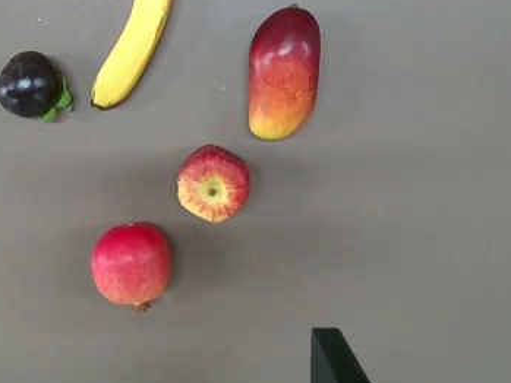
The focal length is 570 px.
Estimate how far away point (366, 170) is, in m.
0.557
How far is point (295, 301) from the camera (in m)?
0.588
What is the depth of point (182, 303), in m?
0.598
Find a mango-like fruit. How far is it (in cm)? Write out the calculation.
Pixel: (287, 38)
Edges: (284, 8), (284, 136)
Apparent span = 136 - 8 = 128 px
Physical span ~ 11.5 cm
Distance = focal length * physical span / apparent span = 570 * 11.5 / 128 = 51.2 cm
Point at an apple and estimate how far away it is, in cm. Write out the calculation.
Pixel: (213, 174)
Edges: (180, 167), (246, 200)
Apparent span = sqrt((246 - 180)**2 + (200 - 167)**2) = 74 px
Physical span ~ 6.7 cm
Distance = focal length * physical span / apparent span = 570 * 6.7 / 74 = 51.6 cm
